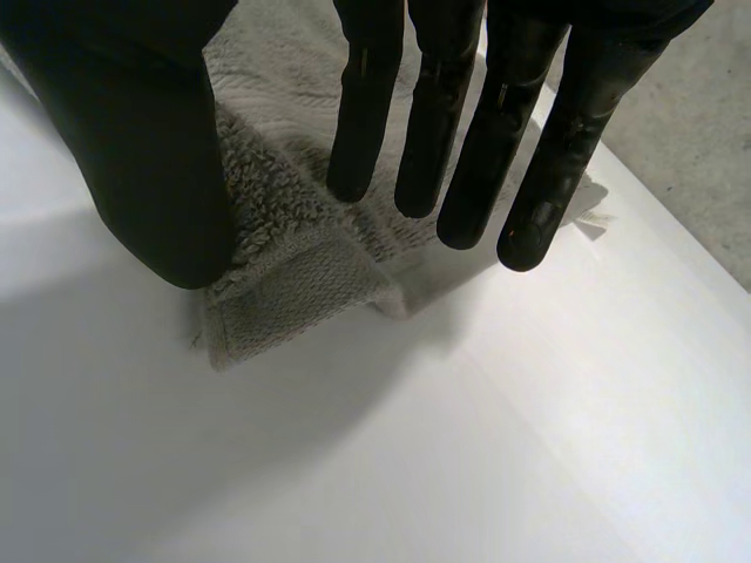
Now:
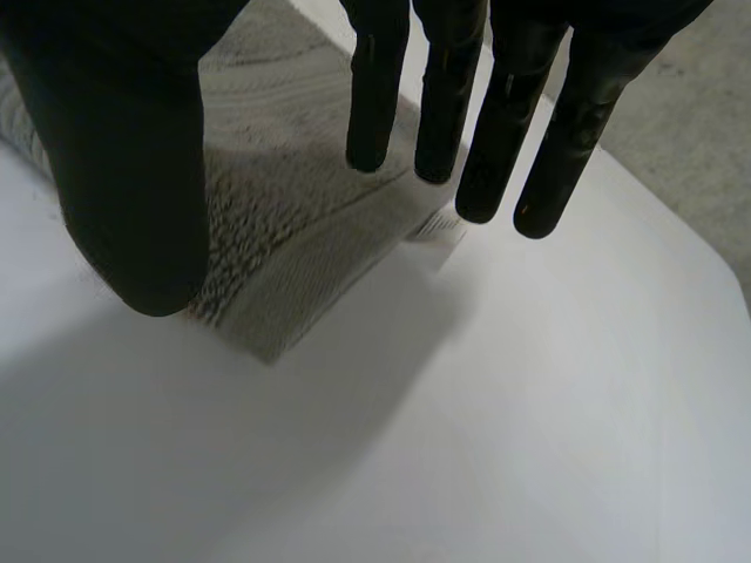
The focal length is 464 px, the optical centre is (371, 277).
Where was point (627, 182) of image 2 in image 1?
[701, 255]
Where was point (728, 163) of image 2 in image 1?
out of view
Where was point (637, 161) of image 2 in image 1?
[711, 235]
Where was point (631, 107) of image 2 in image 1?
[711, 181]
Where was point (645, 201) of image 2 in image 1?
[720, 277]
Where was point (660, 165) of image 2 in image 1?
[735, 242]
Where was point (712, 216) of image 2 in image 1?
out of view
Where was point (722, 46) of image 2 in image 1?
out of view
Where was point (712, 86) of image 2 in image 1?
out of view
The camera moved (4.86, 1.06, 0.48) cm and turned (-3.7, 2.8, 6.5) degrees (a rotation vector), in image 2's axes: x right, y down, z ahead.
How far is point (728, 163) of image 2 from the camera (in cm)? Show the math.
In image 1: out of view, so can't triangulate
Depth by eye ≈ 53.1 cm
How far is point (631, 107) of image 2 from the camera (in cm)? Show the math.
In image 1: (711, 181)
Lens distortion: small
Corrected for the turn = (711, 181) rotated by (3.7, -2.8, -6.5) degrees = (669, 117)
Parallax in x = 669 - 631 = 38 px
Pixels from centre = 669 - 371 = 298 px
Depth = (focal length × move right - pixels from centre × move ahead) / parallax = (464 × 4.86 - 298 × 0.48) / 38 = (2255.04 - 143.04) / 38 = 2112 / 38 = 55.6 cm
